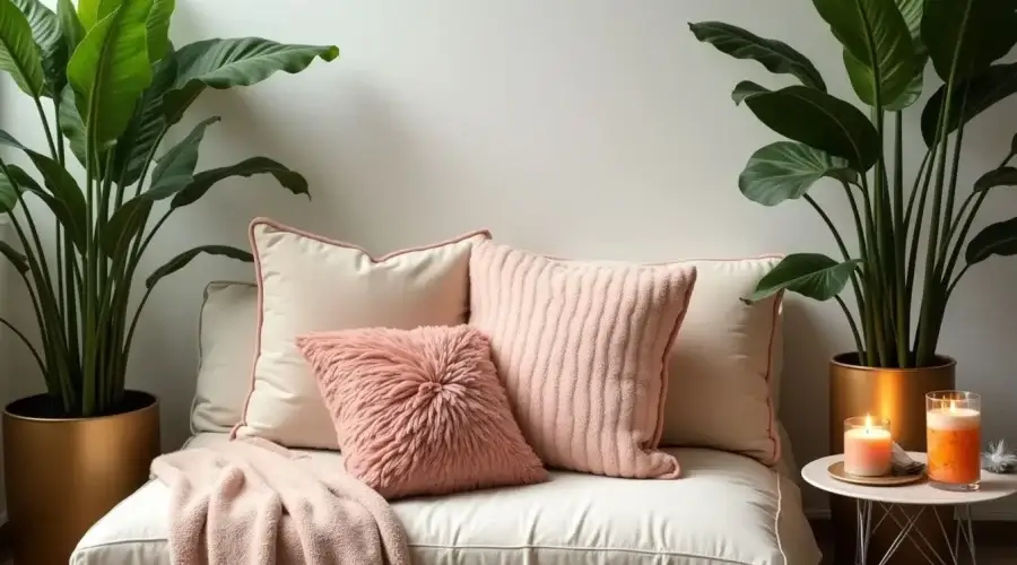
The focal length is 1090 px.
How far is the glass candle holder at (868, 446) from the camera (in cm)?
193.3
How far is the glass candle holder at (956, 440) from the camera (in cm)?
188.9
